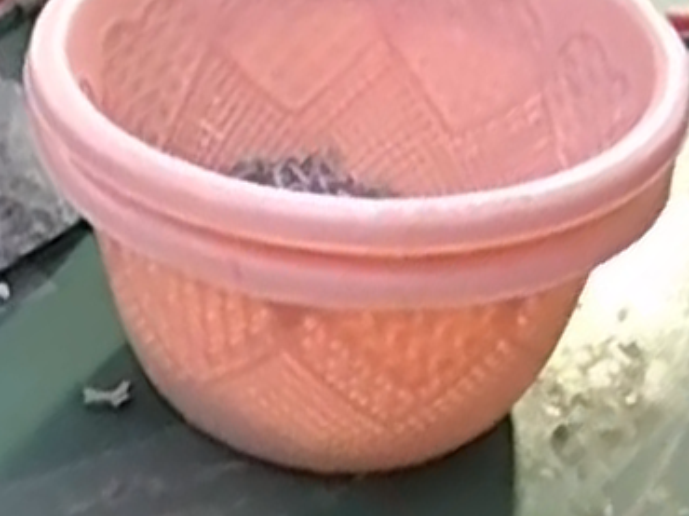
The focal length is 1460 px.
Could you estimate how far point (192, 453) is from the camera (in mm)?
366

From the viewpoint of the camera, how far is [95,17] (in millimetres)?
356

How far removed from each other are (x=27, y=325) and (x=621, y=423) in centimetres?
16.5

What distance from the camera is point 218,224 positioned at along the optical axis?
0.944 ft

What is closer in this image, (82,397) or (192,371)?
(192,371)

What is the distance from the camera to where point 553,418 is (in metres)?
0.391

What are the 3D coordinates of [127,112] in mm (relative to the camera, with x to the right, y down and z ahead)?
(-57, -38, 384)

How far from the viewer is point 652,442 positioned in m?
0.384

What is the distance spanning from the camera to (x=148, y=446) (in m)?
0.369

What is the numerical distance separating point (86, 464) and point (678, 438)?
0.154 meters

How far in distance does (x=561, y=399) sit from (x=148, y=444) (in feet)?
0.369

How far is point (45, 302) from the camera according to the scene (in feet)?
1.347

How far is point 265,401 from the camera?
0.333 metres

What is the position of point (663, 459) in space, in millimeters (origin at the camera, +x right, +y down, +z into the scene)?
(83, 52, 379)

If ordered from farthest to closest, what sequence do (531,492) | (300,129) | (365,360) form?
(300,129) > (531,492) > (365,360)

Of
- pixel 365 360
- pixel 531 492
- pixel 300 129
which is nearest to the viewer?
pixel 365 360

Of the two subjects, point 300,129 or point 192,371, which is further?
point 300,129

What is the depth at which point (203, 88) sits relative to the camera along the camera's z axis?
400 millimetres

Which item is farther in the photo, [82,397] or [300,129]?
[300,129]

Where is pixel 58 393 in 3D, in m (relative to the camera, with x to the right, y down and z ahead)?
(-0.075, 0.036, 0.380)

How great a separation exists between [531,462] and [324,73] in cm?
12.4

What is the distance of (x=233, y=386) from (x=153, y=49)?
101 mm
